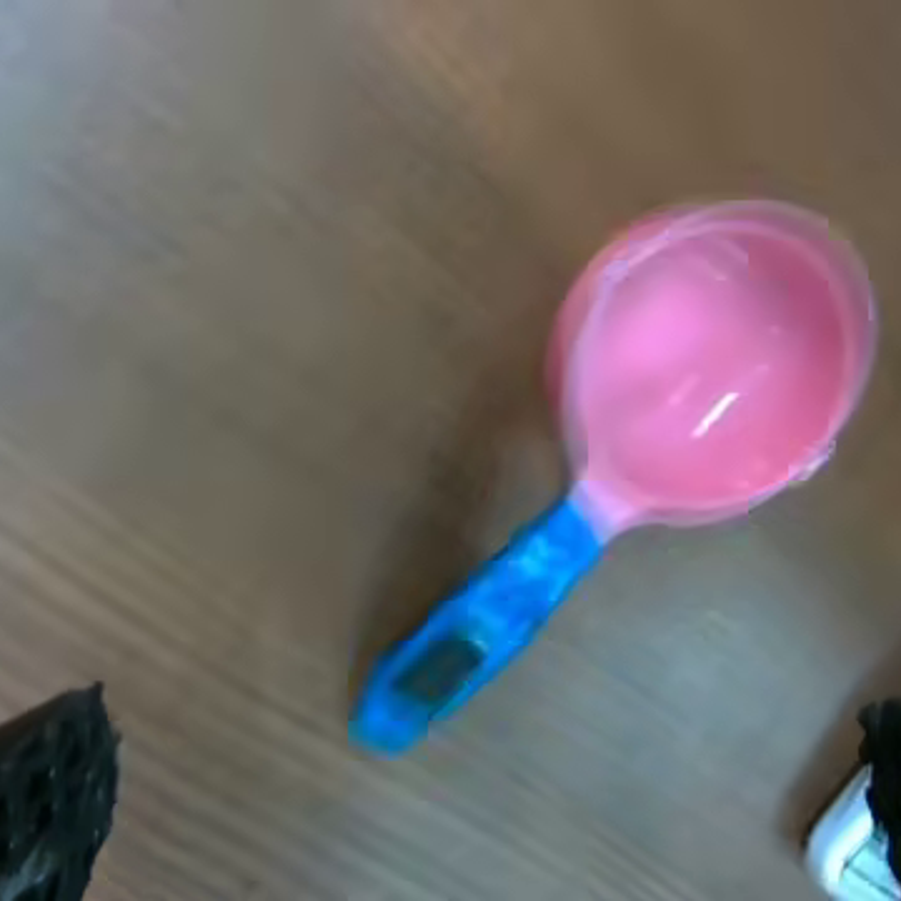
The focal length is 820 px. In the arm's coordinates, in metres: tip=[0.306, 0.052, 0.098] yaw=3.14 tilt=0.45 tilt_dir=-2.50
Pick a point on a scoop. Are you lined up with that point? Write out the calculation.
Scoop: at (712, 354)
Going straight down, the gripper lands at: (338, 509)
Error right in the image ≈ 0.100 m
Error up in the image ≈ 0.036 m
Image right, in the arm's axes = (cos(yaw), sin(yaw)) = (cos(3.14), sin(3.14)) = (-1.000, 0.002)
Image up, in the arm's axes = (-sin(yaw), cos(yaw)) = (-0.002, -1.000)
Move = error right * image right + error up * image up = 0.100 * (-1.000, 0.002) + 0.036 * (-0.002, -1.000) = (-0.100, -0.036) m
Goal = tip + move = (0.306, 0.052) + (-0.100, -0.036) = (0.206, 0.016) m
Length of the move = sqrt((-0.100)^2 + (-0.036)^2) = 0.106 m
Lined up (within 0.02 m)? 0.106 >= 0.02, so no
